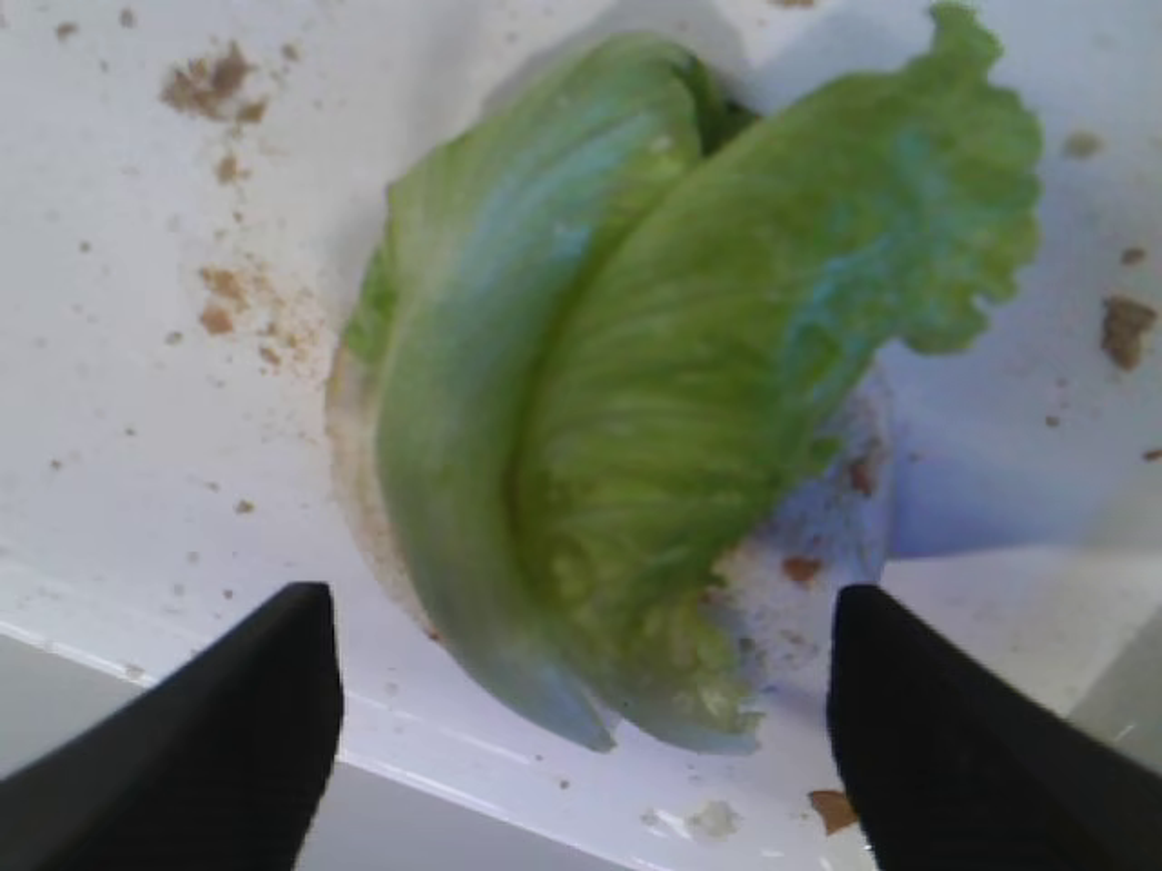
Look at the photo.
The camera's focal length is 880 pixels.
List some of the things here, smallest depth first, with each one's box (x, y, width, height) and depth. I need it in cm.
green lettuce leaf: [514, 4, 526, 745]; 10.0 cm
green lettuce leaf: [345, 34, 398, 714]; 10.1 cm
brown crumb: [1062, 131, 42, 29]; 11.8 cm
brown crumb: [1100, 296, 57, 74]; 12.7 cm
brown crumb: [848, 457, 29, 40]; 13.0 cm
brown crumb: [162, 42, 90, 80]; 13.1 cm
brown crumb: [214, 154, 26, 31]; 13.6 cm
brown crumb: [783, 557, 39, 31]; 13.8 cm
brown crumb: [200, 267, 45, 38]; 14.4 cm
brown crumb: [200, 301, 34, 35]; 14.7 cm

